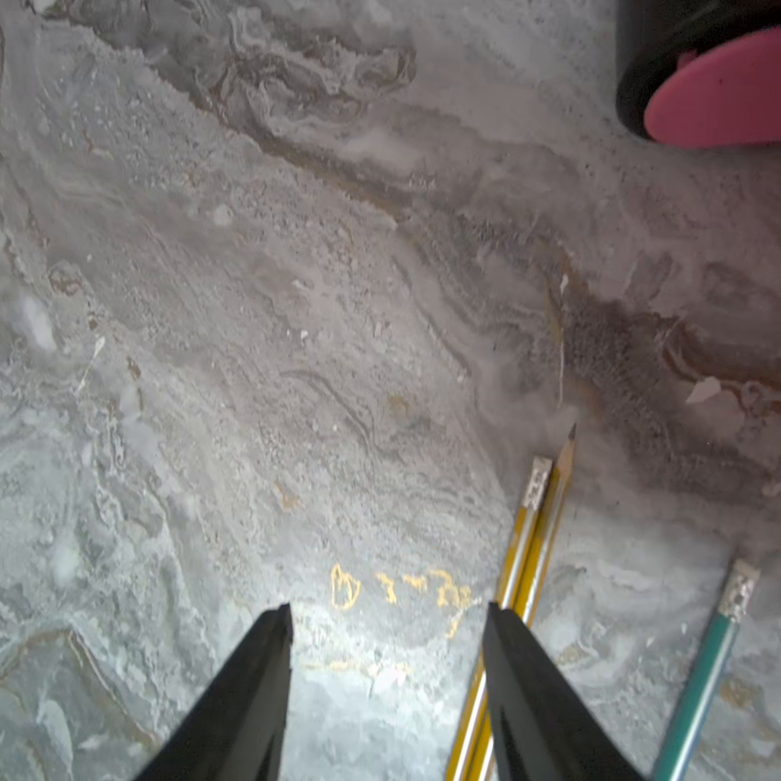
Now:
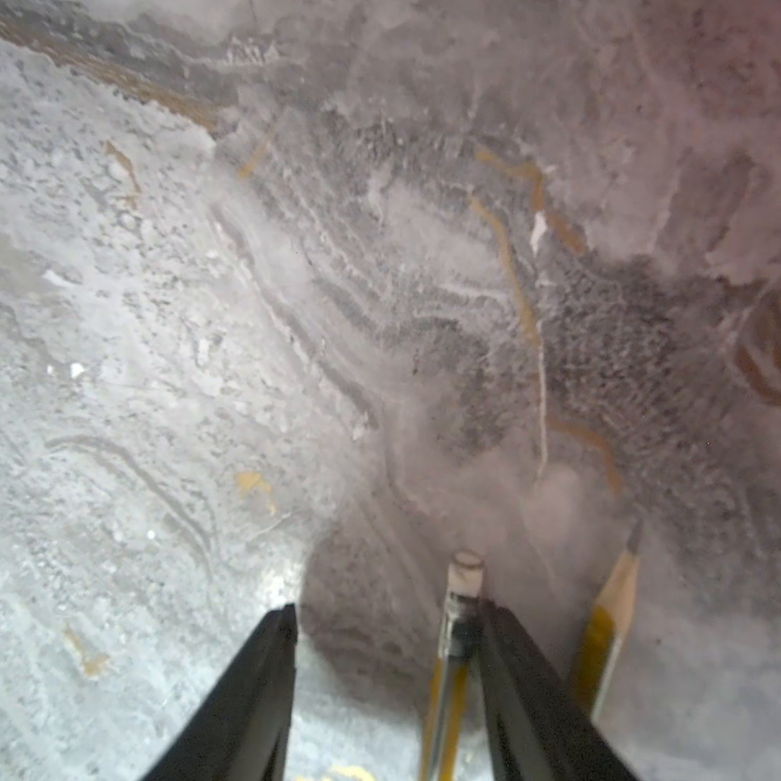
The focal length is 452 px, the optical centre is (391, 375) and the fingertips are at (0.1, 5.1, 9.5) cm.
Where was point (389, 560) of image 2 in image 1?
[471, 449]
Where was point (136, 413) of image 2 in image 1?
[335, 360]
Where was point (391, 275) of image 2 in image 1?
[485, 298]
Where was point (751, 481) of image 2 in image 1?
[669, 418]
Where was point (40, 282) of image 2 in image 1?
[289, 286]
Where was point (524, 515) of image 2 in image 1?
[548, 429]
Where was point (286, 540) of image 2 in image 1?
[413, 435]
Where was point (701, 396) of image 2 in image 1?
[644, 372]
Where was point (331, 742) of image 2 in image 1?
[428, 554]
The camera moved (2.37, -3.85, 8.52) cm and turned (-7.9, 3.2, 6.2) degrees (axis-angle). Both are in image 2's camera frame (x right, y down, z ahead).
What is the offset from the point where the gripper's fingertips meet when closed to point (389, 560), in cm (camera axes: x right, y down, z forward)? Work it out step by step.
Same point in image 1: (471, 449)
Lens distortion: small
Corrected for the turn = (471, 449) rotated by (7.9, -3.2, -6.2) degrees = (448, 378)
Parallax in y = 378 − 560 = -182 px
Pixels from centre = 378 − 375 = 3 px
Depth = (focal length × move down − pixels from centre × move ahead) / parallax = (452 × (-3.85) − 3 × 8.52) / (-182) = (-1740.2 − 25.56) / (-182) = -1765.76 / (-182) = 9.7 cm
Right of the camera ≈ 0.0 cm
Down from the camera ≈ 3.7 cm
Offset = (right, down, depth) − fingertips = (0.0, 3.7, 9.7) − (0.1, 5.1, 9.5) = (-0.1, -1.4, 0.2) cm
Between the fingers? maybe
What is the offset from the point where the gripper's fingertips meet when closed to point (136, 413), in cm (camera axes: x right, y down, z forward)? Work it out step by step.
Same point in image 1: (335, 360)
Lens distortion: small
Corrected for the turn = (335, 360) rotated by (7.9, -3.2, -6.2) degrees = (303, 304)
Parallax in x = 303 − 136 = 167 px
Pixels from centre = 303 − 391 = -88 px
Depth = (focal length × move right − pixels from centre × move ahead) / parallax = (452 × 2.37 − (-88) × 8.52) / 167 = (1071.24 − (-749.76)) / 167 = 1821 / 167 = 10.9 cm
Right of the camera = (x − centre x) × depth / focal length = (136 − 391) × 10.9 / 452 = -6.1 cm
Down from the camera = (y − centre y) × depth / focal length = (413 − 375) × 10.9 / 452 = 0.9 cm
Offset = (right, down, depth) − fingertips = (-6.1, 0.9, 10.9) − (0.1, 5.1, 9.5) = (-6.2, -4.2, 1.4) cm
Between the fingers? no
